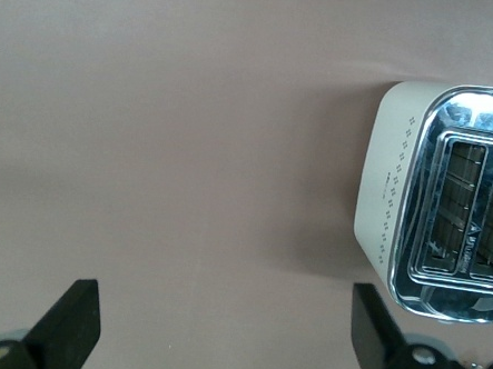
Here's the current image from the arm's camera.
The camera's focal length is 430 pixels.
Question: How far is the toaster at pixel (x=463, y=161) from the end of the gripper fingers? I need it in centimeters.
Answer: 37.3 cm

